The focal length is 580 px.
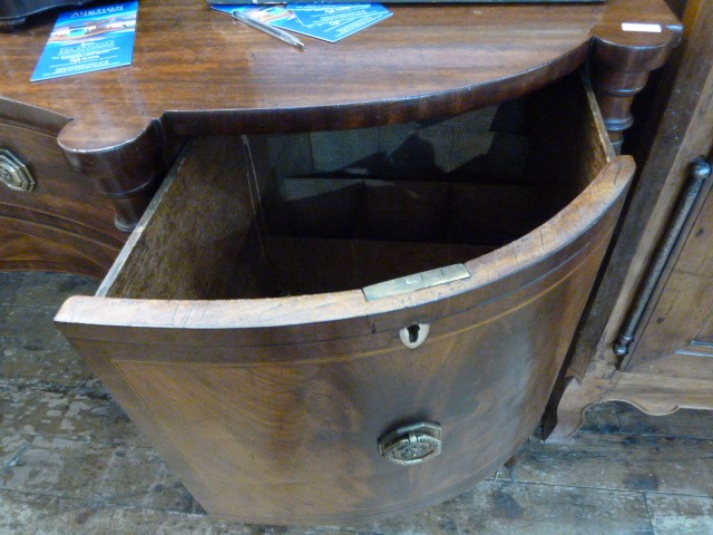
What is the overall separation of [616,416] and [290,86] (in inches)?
30.1

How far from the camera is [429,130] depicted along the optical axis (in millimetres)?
870

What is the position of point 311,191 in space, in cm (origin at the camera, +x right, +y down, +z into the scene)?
(-7, -12, 89)

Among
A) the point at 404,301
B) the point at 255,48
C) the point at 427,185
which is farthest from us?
the point at 427,185

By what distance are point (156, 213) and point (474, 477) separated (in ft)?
1.30

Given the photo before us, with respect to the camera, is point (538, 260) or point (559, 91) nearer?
point (538, 260)

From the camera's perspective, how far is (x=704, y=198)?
577 millimetres

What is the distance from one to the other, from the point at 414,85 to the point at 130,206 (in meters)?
0.28

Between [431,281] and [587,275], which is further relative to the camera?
[587,275]

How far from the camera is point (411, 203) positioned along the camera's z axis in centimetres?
88

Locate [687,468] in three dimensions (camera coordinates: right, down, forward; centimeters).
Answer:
(50, 30, 87)

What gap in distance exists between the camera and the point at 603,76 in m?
0.55

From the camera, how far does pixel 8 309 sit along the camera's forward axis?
119cm

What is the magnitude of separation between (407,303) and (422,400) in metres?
0.11

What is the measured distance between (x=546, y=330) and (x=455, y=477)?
0.20 metres

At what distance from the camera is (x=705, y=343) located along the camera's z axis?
2.33ft

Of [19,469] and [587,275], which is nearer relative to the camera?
[587,275]

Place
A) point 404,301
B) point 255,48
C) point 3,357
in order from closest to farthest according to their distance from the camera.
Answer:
point 404,301, point 255,48, point 3,357

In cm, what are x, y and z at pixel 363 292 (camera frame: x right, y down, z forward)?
(0, 1, 34)

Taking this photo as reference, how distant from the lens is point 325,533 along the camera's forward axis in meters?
0.82

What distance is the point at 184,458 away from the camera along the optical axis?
48 centimetres

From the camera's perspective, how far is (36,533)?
2.76 ft

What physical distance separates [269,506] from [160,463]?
44cm
